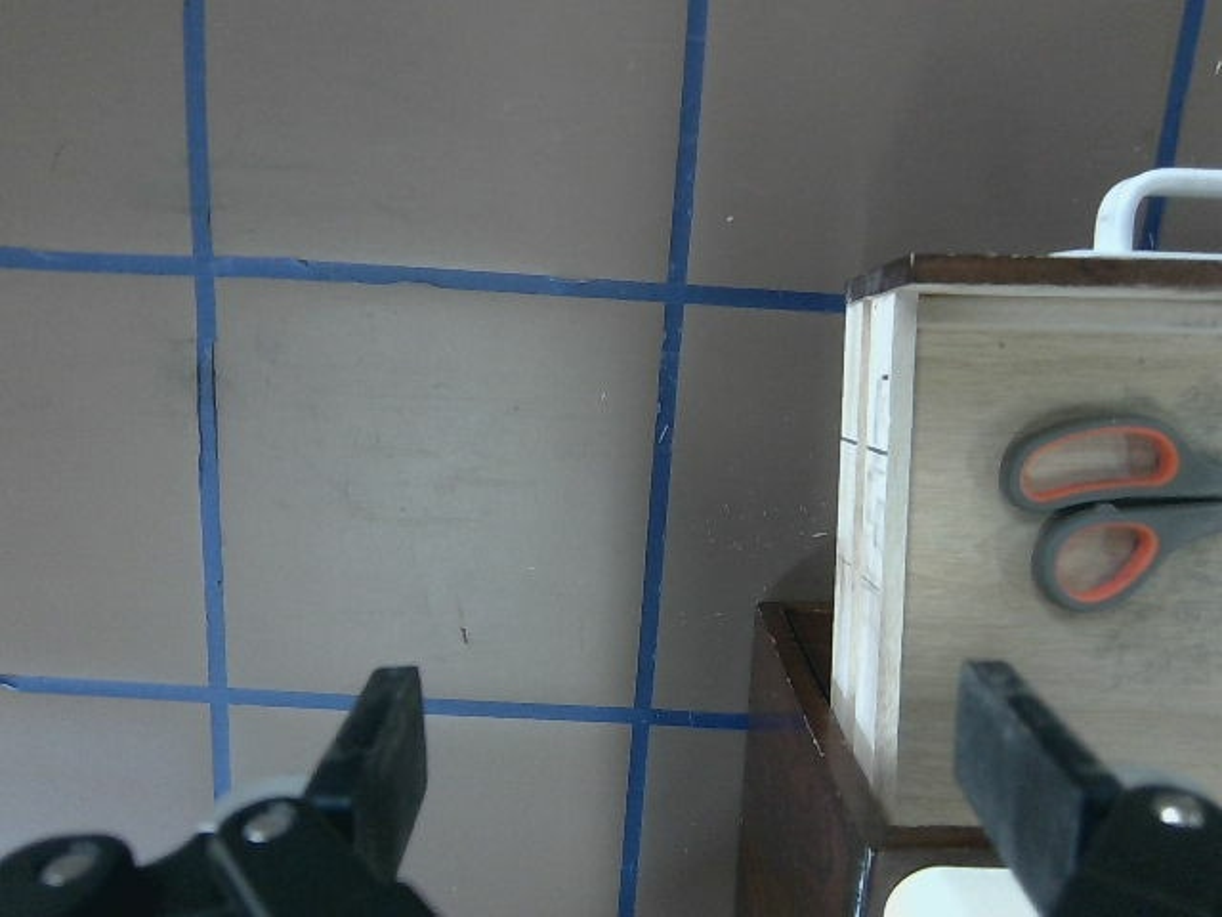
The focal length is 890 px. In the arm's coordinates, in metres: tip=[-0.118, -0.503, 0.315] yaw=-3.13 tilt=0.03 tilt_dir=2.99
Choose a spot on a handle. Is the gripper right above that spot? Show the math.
Handle: at (1169, 182)
Where the gripper would land: (641, 404)
Offset right in the image ≈ 0.184 m
Offset up in the image ≈ 0.097 m
Image right, in the arm's axes = (cos(yaw), sin(yaw)) = (cos(-3.13), sin(-3.13)) = (-1.000, -0.012)
Image up, in the arm's axes = (-sin(yaw), cos(yaw)) = (0.012, -1.000)
Move = offset right · image right + offset up · image up = 0.184 · (-1.000, -0.012) + 0.097 · (0.012, -1.000) = (-0.183, -0.099) m
New position = tip + move = (-0.118, -0.503) + (-0.183, -0.099) = (-0.301, -0.602) m
Length of the move = √((-0.183)² + (-0.099)²) = 0.208 m
Lined up (within 0.02 m)? 0.208 ≥ 0.02, so no
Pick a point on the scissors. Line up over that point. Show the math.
Scissors: at (1131, 495)
Where the gripper would land: (641, 404)
Offset right in the image ≈ 0.193 m
Offset up in the image ≈ -0.022 m
Image right, in the arm's axes = (cos(yaw), sin(yaw)) = (cos(-3.13), sin(-3.13)) = (-1.000, -0.012)
Image up, in the arm's axes = (-sin(yaw), cos(yaw)) = (0.012, -1.000)
Move = offset right · image right + offset up · image up = 0.193 · (-1.000, -0.012) + (-0.022) · (0.012, -1.000) = (-0.193, 0.020) m
New position = tip + move = (-0.118, -0.503) + (-0.193, 0.020) = (-0.311, -0.483) m
Length of the move = √((-0.193)² + 0.020²) = 0.194 m
Lined up before the move (within 0.02 m)? 0.194 ≥ 0.02, so no
